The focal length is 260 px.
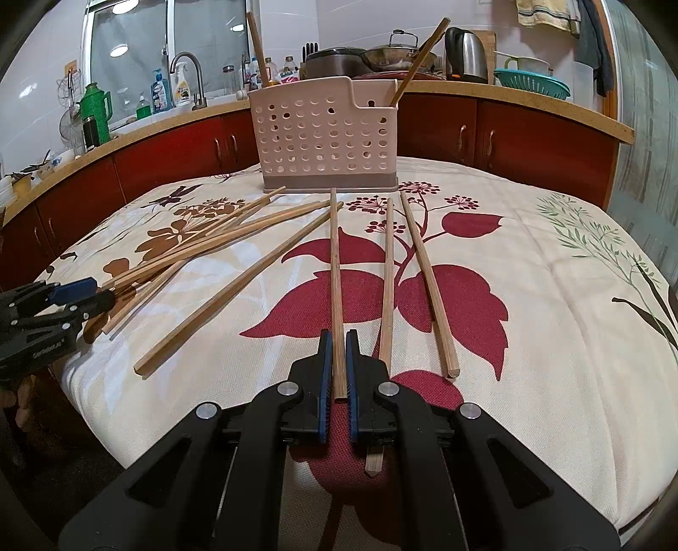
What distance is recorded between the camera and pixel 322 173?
30.8 centimetres

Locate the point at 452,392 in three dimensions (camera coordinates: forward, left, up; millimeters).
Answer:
(104, -52, -55)

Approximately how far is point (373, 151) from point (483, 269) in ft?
0.625

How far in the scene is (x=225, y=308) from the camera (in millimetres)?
159

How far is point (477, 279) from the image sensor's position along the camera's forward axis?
164 mm

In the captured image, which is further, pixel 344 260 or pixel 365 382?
pixel 344 260

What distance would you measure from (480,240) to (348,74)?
1.106m

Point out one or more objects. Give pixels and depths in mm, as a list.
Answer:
- pink holder (324, 140): 282 mm

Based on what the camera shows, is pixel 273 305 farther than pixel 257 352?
Yes

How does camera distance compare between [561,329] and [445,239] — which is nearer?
[561,329]

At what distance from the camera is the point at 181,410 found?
100 millimetres

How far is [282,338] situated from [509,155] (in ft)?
2.178

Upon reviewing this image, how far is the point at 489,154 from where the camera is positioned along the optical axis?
0.534 meters

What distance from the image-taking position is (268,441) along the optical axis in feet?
0.174

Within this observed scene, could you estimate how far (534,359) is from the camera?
10.7cm

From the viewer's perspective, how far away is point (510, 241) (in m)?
0.202

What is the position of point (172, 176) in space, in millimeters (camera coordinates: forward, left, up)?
(702, 559, 325)

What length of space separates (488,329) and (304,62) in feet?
5.058
